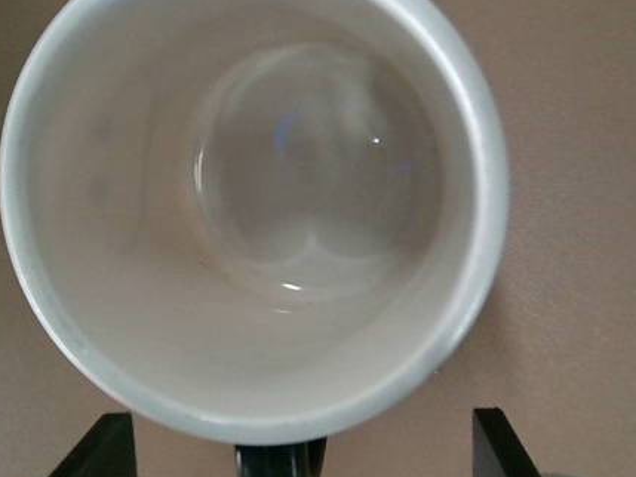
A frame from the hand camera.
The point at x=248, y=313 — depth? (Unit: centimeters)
Approximately 16.5cm

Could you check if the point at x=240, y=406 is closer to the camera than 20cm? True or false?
True

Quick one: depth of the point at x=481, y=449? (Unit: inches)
Approximately 5.5in

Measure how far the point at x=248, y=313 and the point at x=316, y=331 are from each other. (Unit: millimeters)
Approximately 22mm

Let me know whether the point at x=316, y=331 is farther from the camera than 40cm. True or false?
False

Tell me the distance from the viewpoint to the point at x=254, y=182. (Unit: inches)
Approximately 7.6in

